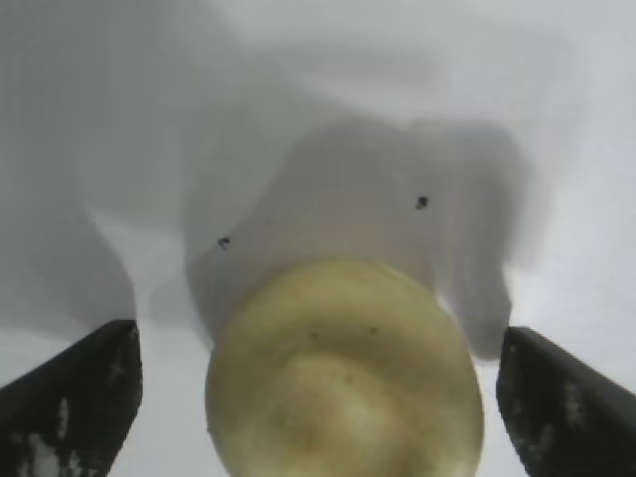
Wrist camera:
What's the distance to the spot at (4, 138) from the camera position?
about 4.0 inches
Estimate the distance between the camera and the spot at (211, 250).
about 4.4 inches
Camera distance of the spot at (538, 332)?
about 4.7 inches
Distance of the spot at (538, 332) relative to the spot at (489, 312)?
about 0.5 inches
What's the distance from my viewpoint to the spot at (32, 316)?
about 4.5 inches
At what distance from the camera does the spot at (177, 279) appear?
about 4.5 inches
